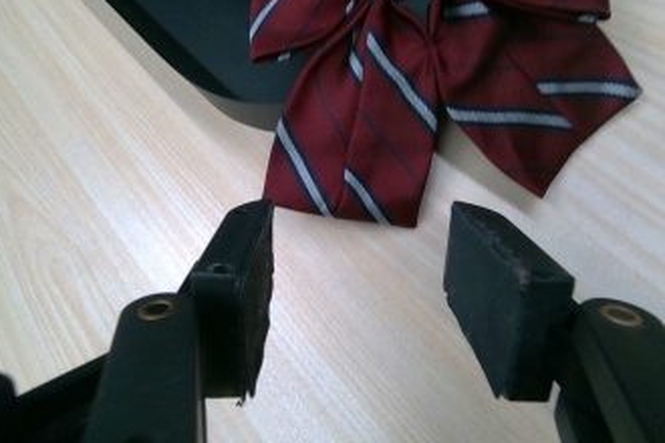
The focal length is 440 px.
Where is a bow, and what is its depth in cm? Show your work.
Position in the image: (500, 61)
Edges: (293, 92), (637, 92)
Size in pixels = 637 − 293 = 344 px
Actual size ≈ 12.9 cm
Depth = focal length × actual size / size in pixels = 440 × 12.9 / 344 = 16.5 cm
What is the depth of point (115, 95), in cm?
24.3
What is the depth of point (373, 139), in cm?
16.8
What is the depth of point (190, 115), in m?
0.224
